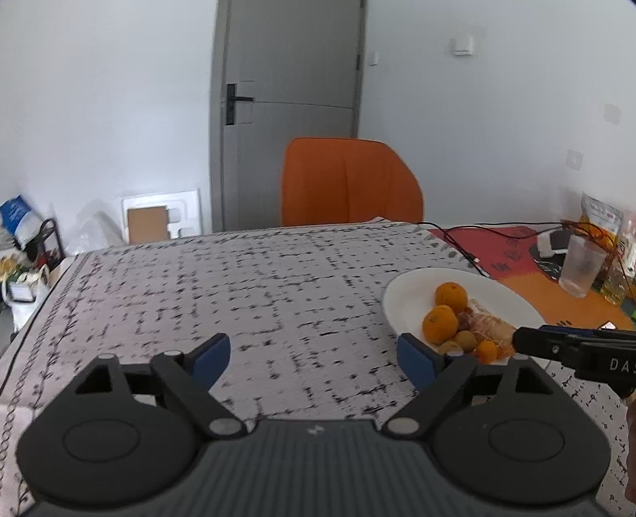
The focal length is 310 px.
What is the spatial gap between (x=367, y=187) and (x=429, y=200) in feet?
1.671

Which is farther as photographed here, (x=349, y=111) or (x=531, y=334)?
(x=349, y=111)

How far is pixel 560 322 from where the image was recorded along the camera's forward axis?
0.351m

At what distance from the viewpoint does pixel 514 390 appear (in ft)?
0.212

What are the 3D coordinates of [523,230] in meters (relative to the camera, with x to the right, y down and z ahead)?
(0.594, -0.084, 0.730)

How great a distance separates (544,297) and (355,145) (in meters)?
0.687

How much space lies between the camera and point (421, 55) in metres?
1.114

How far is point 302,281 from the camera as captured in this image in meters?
0.396

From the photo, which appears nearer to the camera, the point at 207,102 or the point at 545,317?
the point at 545,317

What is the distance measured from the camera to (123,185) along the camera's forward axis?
1399 millimetres

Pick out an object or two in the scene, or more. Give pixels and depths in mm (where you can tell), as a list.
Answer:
- plate (411, 287): 353 mm
- glass (580, 266)
- orange chair (351, 182): 883 mm

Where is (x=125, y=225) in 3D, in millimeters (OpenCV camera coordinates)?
(-1071, -191, 1444)

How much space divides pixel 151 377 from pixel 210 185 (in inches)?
65.47

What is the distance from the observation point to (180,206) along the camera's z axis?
1.558 meters

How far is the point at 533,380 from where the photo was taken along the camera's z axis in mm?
72

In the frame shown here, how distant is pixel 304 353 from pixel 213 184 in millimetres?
1511

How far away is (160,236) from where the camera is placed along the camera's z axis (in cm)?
152.4

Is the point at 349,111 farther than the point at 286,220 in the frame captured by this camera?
Yes
